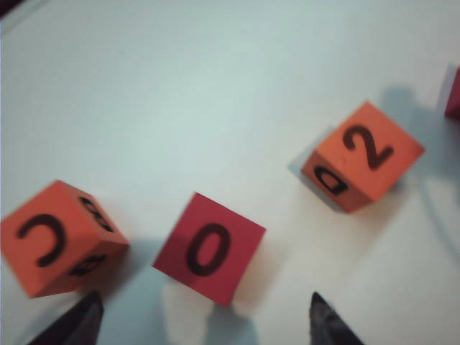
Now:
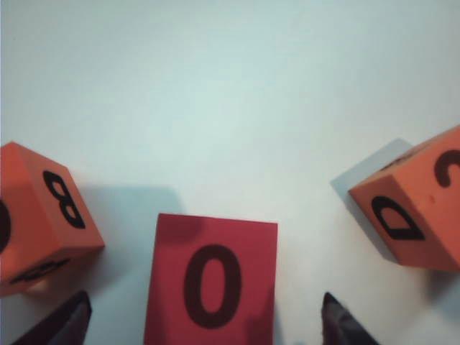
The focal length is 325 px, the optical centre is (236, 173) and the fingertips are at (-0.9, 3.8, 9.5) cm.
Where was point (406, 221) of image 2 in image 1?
[335, 179]
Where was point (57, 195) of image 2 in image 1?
[91, 211]
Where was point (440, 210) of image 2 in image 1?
[351, 165]
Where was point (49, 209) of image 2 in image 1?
[89, 218]
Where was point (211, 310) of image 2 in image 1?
[203, 264]
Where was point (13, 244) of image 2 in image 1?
[68, 244]
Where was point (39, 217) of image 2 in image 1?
[84, 223]
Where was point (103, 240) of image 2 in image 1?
[127, 241]
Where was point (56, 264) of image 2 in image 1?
[97, 259]
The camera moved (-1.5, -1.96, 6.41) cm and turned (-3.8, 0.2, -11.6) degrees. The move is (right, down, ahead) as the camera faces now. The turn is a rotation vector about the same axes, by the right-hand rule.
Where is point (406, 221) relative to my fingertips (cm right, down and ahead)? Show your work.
Match in image 1: (335, 179)
Lens distortion: small
Corrected for the turn = (335, 179) rotated by (3.8, -0.2, 11.6) degrees = (333, 177)
Disparity in x = 333 - 406 = -73 px
Pixels from centre = 333 - 236 = 97 px
Depth = (focal length × move right - pixels from centre × move ahead) / disparity = (325 × (-1.5) - 97 × 6.41) / (-73) = (-487.5 - 621.77) / (-73) = -1109.27 / (-73) = 15.2 cm
Right of the camera = (x - centre x) × depth / focal length = (406 - 236) × 15.2 / 325 = 8.0 cm
Down from the camera = (y - centre y) × depth / focal length = (221 - 173) × 15.2 / 325 = 2.2 cm
Offset = (right, down, depth) - fingertips = (8.0, 2.2, 15.2) - (-0.9, 3.8, 9.5) = (8.9, -1.6, 5.7) cm
Between the fingers? no
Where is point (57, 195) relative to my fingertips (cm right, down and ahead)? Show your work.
Match in image 1: (91, 211)
Lens distortion: small
Corrected for the turn = (91, 211) rotated by (3.8, -0.2, 11.6) degrees = (88, 160)
Disparity in y = 160 - 195 = -35 px
Pixels from centre = 160 - 173 = -13 px
Depth = (focal length × move down - pixels from centre × move ahead) / disparity = (325 × (-1.96) - (-13) × 6.41) / (-35) = (-637 - (-83.33)) / (-35) = -553.67 / (-35) = 15.8 cm
Right of the camera = (x - centre x) × depth / focal length = (57 - 236) × 15.8 / 325 = -8.7 cm
Down from the camera = (y - centre y) × depth / focal length = (195 - 173) × 15.8 / 325 = 1.1 cm
Offset = (right, down, depth) - fingertips = (-8.7, 1.1, 15.8) - (-0.9, 3.8, 9.5) = (-7.8, -2.7, 6.3) cm
Between the fingers? no
